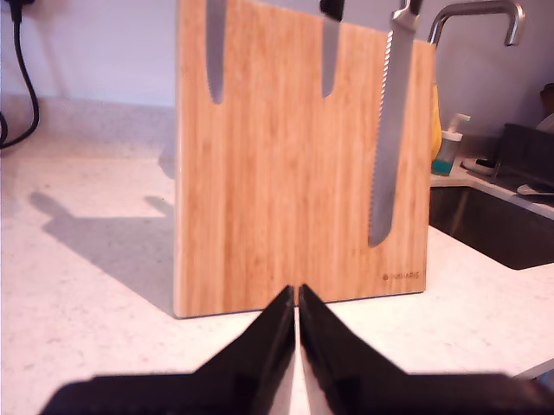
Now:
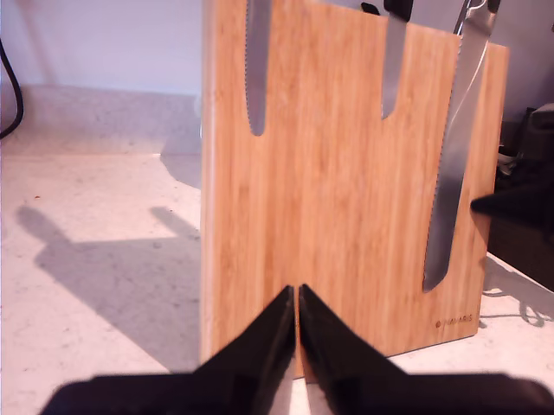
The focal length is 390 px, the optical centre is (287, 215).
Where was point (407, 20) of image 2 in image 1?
[339, 20]
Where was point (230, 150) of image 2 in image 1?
[195, 115]
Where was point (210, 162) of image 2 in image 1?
[179, 124]
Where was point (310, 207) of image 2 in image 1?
[263, 165]
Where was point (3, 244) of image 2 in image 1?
[16, 216]
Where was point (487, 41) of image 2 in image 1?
[413, 38]
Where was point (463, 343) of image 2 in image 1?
[413, 300]
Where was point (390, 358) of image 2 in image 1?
[342, 303]
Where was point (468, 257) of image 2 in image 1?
[411, 219]
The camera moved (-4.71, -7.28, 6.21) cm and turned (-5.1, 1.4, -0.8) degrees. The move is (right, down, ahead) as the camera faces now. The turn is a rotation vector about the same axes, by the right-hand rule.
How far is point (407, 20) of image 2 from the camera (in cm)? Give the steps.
Match in image 1: (339, 20)
Lens distortion: small
With the camera's turn undone = (339, 20) rotated by (5.1, -1.4, 0.8) degrees = (335, -24)
Disparity in x = 335 - 407 = -72 px
Pixels from centre = 335 - 287 = 48 px
Depth = (focal length × move right - pixels from centre × move ahead) / disparity = (390 × (-4.71) - 48 × 6.21) / (-72) = (-1836.9 - 298.08) / (-72) = -2134.98 / (-72) = 29.7 cm
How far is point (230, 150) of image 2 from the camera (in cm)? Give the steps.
Match in image 1: (195, 115)
Lens distortion: small
With the camera's turn undone = (195, 115) rotated by (5.1, -1.4, 0.8) degrees = (184, 75)
Disparity in y = 75 - 150 = -75 px
Pixels from centre = 75 - 215 = -140 px
Depth = (focal length × move down - pixels from centre × move ahead) / disparity = (390 × (-7.28) - (-140) × 6.21) / (-75) = (-2839.2 - (-869.4)) / (-75) = -1969.8 / (-75) = 26.3 cm
